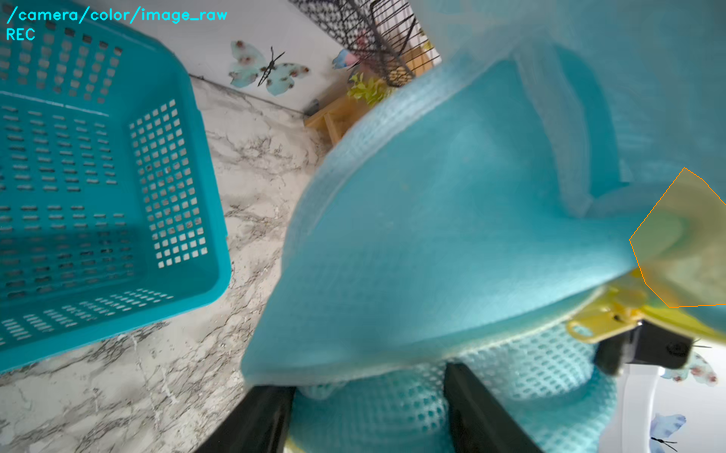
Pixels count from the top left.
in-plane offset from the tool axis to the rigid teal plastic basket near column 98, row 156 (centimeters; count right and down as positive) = -30, -3
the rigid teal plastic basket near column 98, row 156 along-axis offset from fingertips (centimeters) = 23
